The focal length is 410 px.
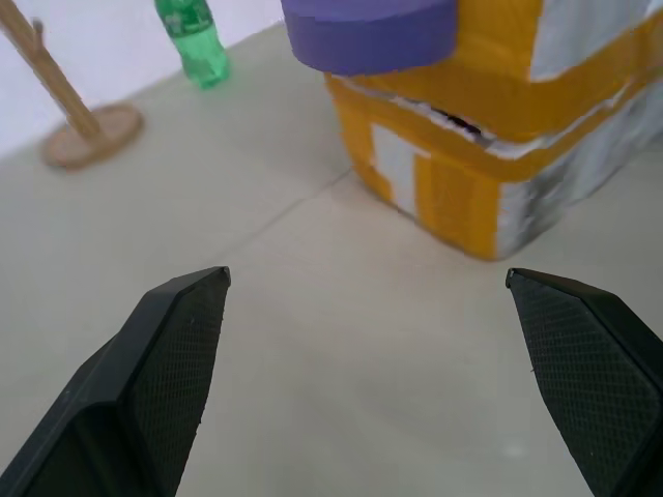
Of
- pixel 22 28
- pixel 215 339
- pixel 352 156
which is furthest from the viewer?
pixel 22 28

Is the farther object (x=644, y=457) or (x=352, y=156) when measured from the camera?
(x=352, y=156)

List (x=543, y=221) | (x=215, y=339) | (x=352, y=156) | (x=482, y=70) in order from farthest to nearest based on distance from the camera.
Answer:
(x=352, y=156) → (x=543, y=221) → (x=482, y=70) → (x=215, y=339)

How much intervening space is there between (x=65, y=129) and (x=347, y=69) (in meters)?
0.516

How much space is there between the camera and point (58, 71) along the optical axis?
0.460 m

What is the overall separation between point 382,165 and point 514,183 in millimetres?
105

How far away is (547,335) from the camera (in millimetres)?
85

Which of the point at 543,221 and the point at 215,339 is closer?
the point at 215,339

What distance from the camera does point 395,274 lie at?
0.284 metres

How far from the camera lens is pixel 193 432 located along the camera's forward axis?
0.077 metres

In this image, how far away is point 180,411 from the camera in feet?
0.235

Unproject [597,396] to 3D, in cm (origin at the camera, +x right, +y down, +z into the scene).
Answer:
(4.6, 2.5, 6.9)

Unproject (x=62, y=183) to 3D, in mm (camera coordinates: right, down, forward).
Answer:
(-310, -76, 476)

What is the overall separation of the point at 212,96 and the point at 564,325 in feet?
1.806

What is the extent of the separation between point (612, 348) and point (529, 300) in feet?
0.090

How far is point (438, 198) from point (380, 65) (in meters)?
0.110

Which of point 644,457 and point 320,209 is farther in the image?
point 320,209

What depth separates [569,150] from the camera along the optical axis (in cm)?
22.3

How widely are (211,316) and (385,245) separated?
22.6 centimetres

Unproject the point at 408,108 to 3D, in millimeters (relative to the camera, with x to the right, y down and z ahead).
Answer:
(46, -81, 237)

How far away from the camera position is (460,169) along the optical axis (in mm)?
232

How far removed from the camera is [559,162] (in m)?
0.224

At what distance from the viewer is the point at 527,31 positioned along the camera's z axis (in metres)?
0.156
